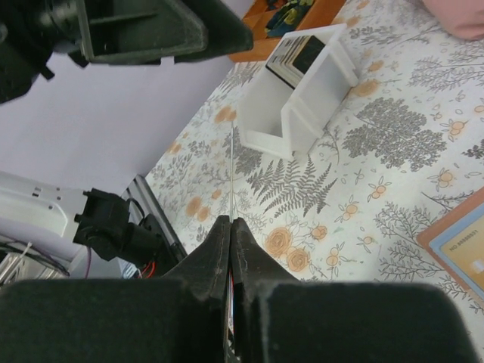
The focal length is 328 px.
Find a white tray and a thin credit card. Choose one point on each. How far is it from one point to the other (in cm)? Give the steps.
White tray: at (288, 113), depth ≈ 39.9 cm
Thin credit card: at (231, 177), depth ≈ 54.3 cm
Gap across the image ≈ 10.3 cm
Depth gap = 54.3 − 39.9 = 14.4 cm
Straight-line distance = √(gap across the image² + depth gap²) = √(10.3² + 14.4²) = 17.7 cm
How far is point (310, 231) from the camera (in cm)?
38.0
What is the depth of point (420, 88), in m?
0.379
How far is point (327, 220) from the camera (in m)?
0.372
